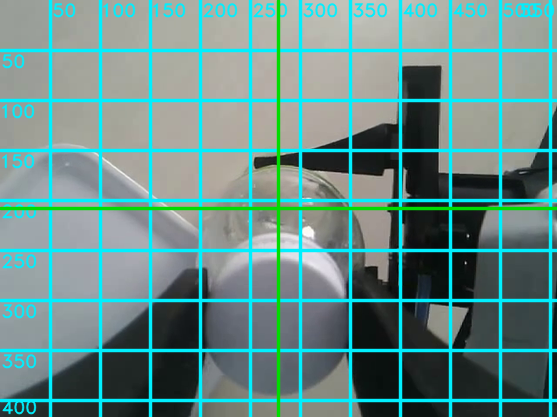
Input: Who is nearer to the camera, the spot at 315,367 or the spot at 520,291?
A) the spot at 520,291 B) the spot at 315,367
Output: B
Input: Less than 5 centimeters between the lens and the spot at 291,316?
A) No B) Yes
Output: A
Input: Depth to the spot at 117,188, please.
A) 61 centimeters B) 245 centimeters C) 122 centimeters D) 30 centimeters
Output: D
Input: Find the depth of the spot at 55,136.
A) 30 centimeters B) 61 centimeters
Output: A
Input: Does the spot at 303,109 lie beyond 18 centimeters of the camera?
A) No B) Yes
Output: B
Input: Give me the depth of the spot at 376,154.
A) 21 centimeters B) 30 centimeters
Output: A
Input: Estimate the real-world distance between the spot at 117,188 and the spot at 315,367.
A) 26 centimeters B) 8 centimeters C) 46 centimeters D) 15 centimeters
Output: A
